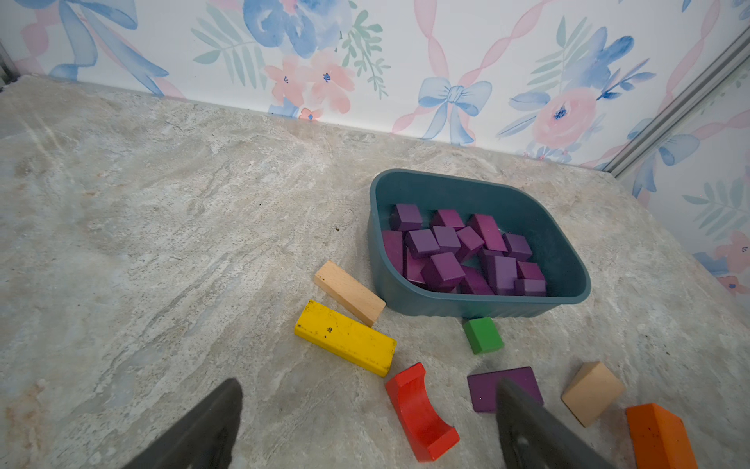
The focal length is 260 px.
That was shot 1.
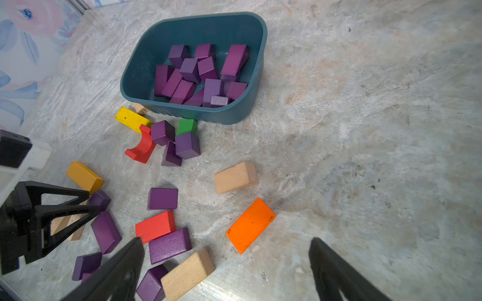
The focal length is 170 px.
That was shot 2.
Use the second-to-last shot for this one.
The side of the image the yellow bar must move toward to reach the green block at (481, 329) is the right.
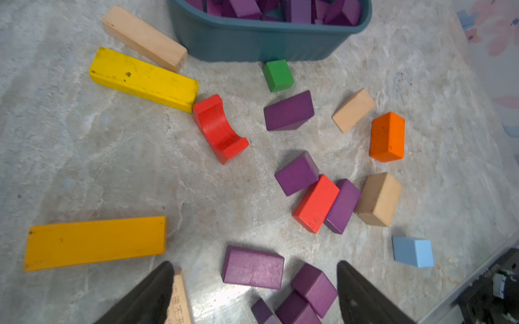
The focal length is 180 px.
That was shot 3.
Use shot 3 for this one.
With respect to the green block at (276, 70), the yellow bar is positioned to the left in the frame.
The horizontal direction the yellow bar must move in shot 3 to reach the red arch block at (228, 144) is right.
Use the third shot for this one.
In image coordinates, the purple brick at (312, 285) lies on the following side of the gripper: right.
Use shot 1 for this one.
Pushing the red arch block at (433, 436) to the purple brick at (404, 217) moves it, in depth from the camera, farther
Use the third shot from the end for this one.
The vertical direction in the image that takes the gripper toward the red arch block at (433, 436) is down.
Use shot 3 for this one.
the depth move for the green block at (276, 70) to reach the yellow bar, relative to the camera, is closer
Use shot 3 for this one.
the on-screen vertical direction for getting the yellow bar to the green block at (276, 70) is up
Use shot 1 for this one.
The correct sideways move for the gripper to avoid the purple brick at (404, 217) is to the left.
